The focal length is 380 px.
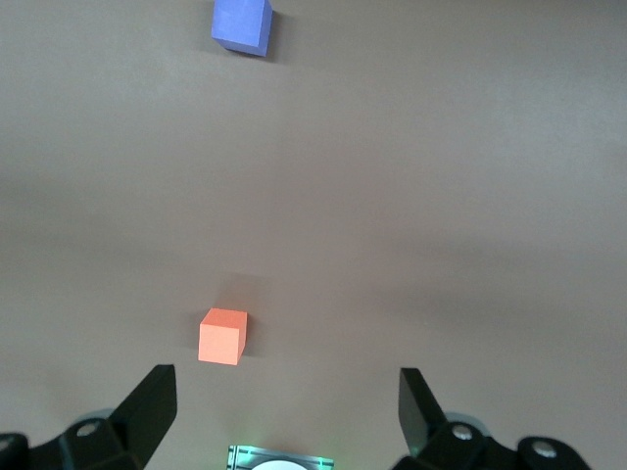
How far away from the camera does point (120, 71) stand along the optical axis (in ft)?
1.76

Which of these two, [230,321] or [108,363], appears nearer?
[230,321]

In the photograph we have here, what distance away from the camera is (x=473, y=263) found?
1.948 feet

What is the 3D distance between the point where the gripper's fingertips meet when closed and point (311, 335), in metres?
0.48

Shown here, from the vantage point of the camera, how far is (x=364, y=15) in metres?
0.51

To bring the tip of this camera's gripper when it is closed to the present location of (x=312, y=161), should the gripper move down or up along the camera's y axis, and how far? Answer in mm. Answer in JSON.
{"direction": "up", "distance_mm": 171}

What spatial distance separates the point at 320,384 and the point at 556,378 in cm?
40.3

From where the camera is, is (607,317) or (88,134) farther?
(607,317)

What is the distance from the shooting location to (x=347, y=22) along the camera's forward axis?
1.681 feet

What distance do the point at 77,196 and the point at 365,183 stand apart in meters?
0.44

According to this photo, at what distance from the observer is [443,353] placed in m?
0.63

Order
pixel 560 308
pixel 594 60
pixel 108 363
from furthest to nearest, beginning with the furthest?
pixel 108 363
pixel 560 308
pixel 594 60

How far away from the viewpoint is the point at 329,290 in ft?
2.00

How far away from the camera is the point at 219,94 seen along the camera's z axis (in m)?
0.54

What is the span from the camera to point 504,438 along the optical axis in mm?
672

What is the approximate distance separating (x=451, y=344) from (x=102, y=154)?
0.63 metres

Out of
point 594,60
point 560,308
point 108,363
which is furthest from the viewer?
point 108,363

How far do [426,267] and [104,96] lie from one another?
54.6cm

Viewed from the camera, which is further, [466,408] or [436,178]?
[466,408]

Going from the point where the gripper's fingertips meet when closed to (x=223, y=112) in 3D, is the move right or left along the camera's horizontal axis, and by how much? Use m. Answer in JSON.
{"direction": "left", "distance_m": 0.122}

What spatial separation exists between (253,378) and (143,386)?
0.56 meters

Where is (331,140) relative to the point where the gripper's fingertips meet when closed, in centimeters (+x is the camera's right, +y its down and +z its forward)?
(3.4, -20.0, 38.9)

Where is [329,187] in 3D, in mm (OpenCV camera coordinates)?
(21, -73, 570)

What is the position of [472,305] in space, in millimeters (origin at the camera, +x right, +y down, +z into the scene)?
(254, 113, 611)

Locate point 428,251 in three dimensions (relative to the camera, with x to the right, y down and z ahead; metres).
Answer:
(0.175, 0.023, 0.590)

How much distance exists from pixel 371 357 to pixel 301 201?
290 mm

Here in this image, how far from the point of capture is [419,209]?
0.57m
